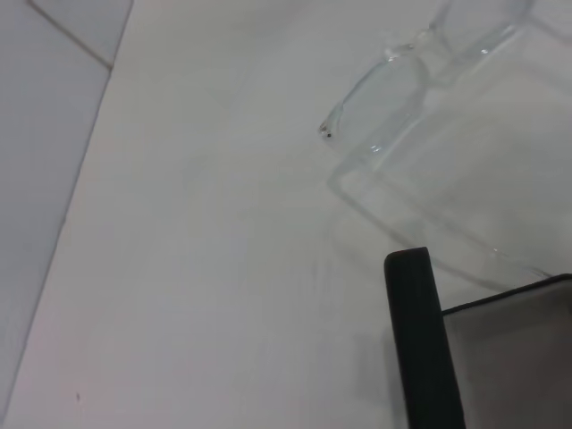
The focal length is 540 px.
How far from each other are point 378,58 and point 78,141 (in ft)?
0.80

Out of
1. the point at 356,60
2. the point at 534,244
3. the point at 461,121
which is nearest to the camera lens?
the point at 534,244

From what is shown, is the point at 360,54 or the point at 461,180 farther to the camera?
the point at 360,54

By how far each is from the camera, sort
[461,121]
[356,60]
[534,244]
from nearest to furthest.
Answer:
1. [534,244]
2. [461,121]
3. [356,60]

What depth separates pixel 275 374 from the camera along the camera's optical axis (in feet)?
0.95

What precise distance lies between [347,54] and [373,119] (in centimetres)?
5.8

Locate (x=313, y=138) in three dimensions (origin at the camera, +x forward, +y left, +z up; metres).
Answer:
(0.339, -0.021, 0.049)

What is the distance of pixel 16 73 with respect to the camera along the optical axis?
1.285ft

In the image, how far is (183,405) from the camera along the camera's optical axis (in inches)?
12.08

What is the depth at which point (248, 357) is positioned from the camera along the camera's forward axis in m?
0.30

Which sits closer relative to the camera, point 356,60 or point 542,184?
point 542,184

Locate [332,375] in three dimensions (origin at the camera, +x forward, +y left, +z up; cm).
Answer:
(27.4, -2.6, -8.0)

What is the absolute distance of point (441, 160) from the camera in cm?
28.9

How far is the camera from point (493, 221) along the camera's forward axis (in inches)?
10.40

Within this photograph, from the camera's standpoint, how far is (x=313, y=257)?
305 mm

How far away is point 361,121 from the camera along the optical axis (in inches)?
12.85

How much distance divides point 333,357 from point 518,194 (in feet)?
0.40

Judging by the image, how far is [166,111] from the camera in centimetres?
41.7

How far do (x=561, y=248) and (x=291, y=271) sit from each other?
0.14 meters

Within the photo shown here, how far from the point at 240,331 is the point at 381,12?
0.22 metres

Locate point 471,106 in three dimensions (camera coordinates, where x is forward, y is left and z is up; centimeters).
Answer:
(29.5, -10.3, 5.9)

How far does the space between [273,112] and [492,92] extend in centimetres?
13.7

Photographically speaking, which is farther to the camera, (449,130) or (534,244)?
(449,130)
